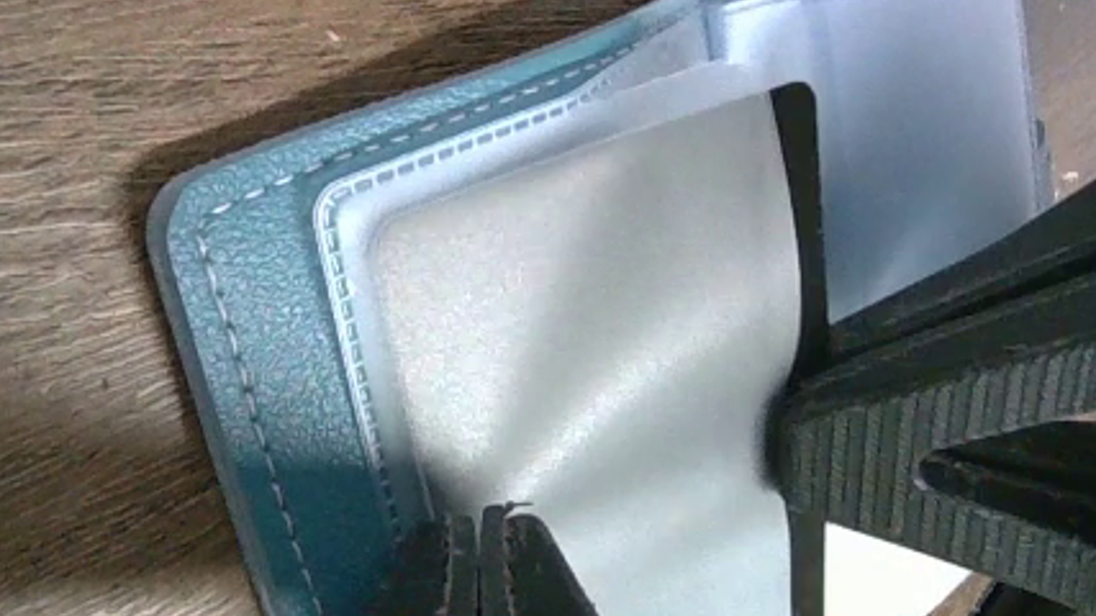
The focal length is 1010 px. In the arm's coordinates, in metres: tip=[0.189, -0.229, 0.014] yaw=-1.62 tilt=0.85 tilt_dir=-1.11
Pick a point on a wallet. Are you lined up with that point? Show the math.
Wallet: at (522, 281)
Where the gripper would land if it went straight down: (417, 552)
Error right in the image ≈ 0.006 m
Error up in the image ≈ 0.028 m
Image right, in the arm's axes = (cos(yaw), sin(yaw)) = (cos(-1.62), sin(-1.62)) = (-0.049, -0.999)
Image up, in the arm's axes = (-sin(yaw), cos(yaw)) = (0.999, -0.049)
Move = error right * image right + error up * image up = 0.006 * (-0.049, -0.999) + 0.028 * (0.999, -0.049) = (0.028, -0.007) m
Goal = tip + move = (0.189, -0.229) + (0.028, -0.007) = (0.217, -0.236) m
Length of the move = sqrt(0.028^2 + (-0.007)^2) = 0.029 m
Lined up (within 0.02 m)? 0.029 >= 0.02, so no
